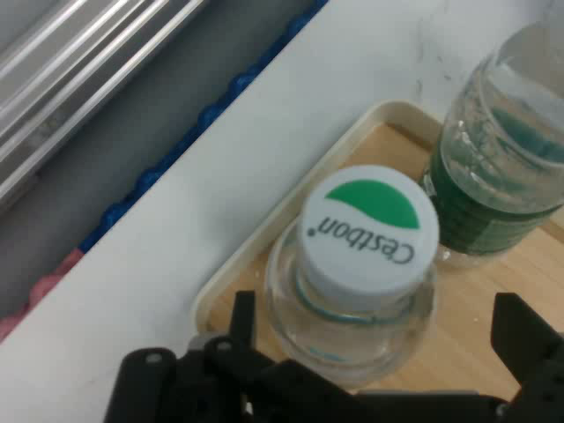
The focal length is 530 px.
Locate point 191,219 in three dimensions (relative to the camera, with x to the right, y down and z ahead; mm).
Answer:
(-56, 6, 331)

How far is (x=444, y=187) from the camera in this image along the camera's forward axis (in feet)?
0.76

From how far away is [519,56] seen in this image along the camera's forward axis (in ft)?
0.55

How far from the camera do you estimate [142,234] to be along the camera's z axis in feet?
1.08

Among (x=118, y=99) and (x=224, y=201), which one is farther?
(x=118, y=99)

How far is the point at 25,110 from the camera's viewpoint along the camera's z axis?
41.7cm

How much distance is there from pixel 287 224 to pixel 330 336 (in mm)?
178

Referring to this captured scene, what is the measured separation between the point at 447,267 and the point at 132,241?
0.19 m

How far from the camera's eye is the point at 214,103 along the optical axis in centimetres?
60.1

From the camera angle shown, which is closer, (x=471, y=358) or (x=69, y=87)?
(x=471, y=358)

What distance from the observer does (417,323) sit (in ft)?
0.54

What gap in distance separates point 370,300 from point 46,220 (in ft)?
1.55

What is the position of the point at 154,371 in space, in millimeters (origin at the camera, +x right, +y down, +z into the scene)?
(-28, 35, 116)

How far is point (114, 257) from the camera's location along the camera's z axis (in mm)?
325

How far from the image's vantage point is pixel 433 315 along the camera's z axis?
296 mm

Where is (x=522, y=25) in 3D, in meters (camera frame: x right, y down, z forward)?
(0.163, -0.126, 0.366)

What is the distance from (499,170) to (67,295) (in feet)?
0.81

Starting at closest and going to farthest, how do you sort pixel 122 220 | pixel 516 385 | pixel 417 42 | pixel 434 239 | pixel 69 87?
pixel 434 239
pixel 516 385
pixel 122 220
pixel 417 42
pixel 69 87

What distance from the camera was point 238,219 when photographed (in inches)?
12.93

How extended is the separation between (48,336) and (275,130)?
0.18m

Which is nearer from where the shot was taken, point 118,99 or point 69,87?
point 69,87

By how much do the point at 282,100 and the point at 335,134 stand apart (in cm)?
4.4

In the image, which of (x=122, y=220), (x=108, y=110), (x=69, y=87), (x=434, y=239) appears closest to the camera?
(x=434, y=239)
